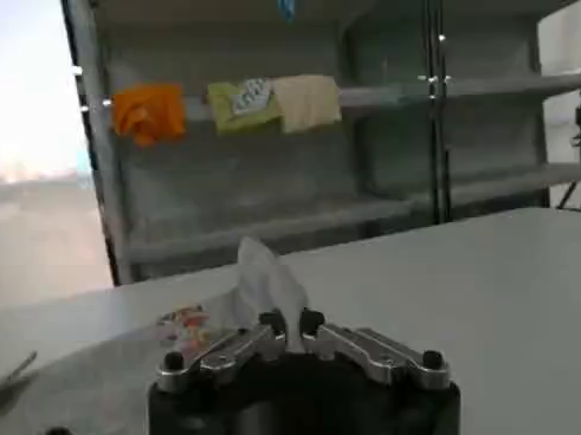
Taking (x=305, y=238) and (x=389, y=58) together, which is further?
(x=305, y=238)

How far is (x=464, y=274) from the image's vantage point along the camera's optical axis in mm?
475

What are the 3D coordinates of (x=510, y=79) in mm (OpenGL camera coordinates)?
(758, 477, -1397)

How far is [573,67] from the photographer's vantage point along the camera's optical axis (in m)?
2.10

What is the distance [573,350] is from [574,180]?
158.1cm

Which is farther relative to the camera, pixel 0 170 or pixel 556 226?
pixel 0 170

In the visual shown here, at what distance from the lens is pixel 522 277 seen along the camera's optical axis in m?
0.45

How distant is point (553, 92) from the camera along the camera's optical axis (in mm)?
1810

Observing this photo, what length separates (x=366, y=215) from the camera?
1253 millimetres

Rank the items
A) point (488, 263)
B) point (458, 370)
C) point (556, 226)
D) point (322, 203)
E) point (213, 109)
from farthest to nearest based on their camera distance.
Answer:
point (322, 203) → point (213, 109) → point (556, 226) → point (488, 263) → point (458, 370)

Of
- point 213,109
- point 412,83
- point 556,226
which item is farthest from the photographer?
point 412,83

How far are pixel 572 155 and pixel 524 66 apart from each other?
21.68 inches

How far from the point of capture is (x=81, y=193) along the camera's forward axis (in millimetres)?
1495

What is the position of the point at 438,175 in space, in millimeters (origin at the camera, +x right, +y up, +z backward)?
(444, 127, -1209)

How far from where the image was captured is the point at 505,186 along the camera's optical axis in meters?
1.49

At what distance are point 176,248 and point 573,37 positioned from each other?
225.0 cm

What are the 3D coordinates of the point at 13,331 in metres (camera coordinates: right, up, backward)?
(-0.310, -0.128, -0.412)

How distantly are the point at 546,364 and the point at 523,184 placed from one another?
141.6 cm

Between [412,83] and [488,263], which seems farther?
[412,83]

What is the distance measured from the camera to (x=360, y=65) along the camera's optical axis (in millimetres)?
1540

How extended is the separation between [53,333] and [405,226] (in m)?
1.19

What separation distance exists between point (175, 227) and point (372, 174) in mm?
789

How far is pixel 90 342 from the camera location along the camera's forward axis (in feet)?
1.22
